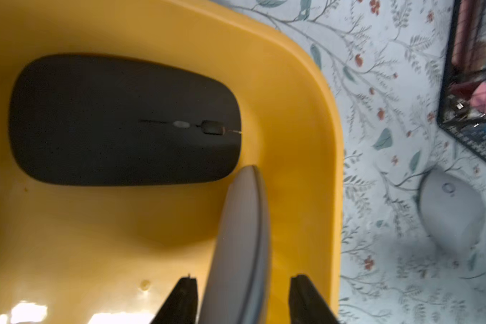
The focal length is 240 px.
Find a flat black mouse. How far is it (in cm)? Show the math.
Pixel: (120, 119)
Endpoints: (123, 185), (127, 58)
Apparent size = √((127 − 123)² + (185 − 58)²) = 127 px
Real size ≈ 5.6 cm
Depth = focal length × real size / apparent size = 240 × 5.6 / 127 = 10.6 cm
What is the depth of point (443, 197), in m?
0.256
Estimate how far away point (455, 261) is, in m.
0.310
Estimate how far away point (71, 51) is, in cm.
10.5
